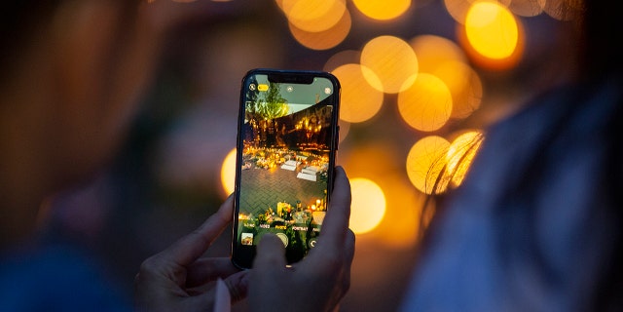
The spot at 547,80 lies at roughly 0.51m from the camera.
From the camera's viewpoint, the farther of the smartphone and the spot at 327,45 is the spot at 327,45.
The spot at 537,62 appears at a camera distance of 0.51m.
Seen from the camera, the spot at 452,198 lies at a depth of 0.50m.
